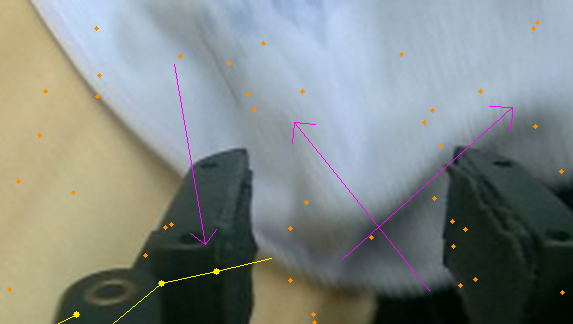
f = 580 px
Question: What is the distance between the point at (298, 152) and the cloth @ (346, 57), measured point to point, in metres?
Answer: 0.040

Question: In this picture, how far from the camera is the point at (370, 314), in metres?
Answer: 0.132

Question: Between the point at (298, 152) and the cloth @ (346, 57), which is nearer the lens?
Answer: point at (298, 152)

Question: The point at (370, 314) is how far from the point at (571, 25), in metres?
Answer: 0.087

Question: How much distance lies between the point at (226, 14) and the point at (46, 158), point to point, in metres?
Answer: 0.060

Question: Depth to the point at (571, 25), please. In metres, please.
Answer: 0.141

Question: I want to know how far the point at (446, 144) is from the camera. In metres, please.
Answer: 0.129

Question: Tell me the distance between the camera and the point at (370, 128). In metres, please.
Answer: 0.136

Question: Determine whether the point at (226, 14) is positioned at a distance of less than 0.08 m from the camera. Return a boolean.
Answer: false

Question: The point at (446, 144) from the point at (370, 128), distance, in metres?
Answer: 0.018

